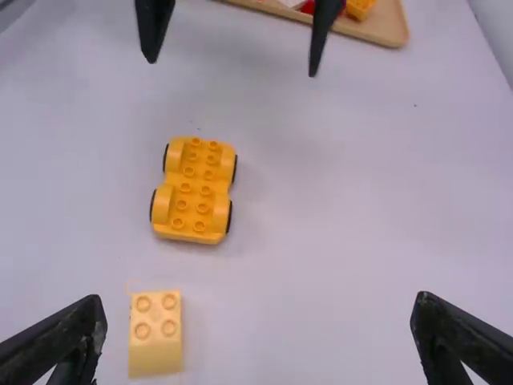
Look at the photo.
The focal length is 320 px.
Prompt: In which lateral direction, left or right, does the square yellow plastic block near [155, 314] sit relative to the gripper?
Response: left

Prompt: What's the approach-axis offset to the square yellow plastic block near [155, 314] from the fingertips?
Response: 0.075 m

